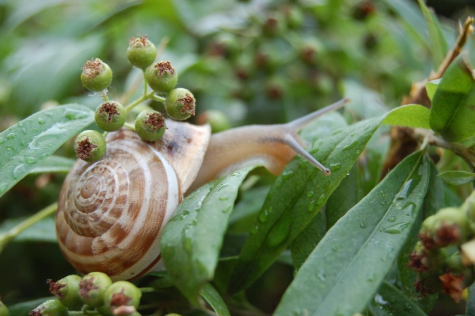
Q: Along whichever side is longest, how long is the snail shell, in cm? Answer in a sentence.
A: At its longest, the snail shell measures roughly 2.6 centimeters.
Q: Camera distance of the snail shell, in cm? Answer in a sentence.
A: As far as I can tell, the snail shell is 9.4 centimeters from the camera.
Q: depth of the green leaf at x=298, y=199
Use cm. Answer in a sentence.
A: The range from the camera to the green leaf at x=298, y=199 is 9.4 centimeters.
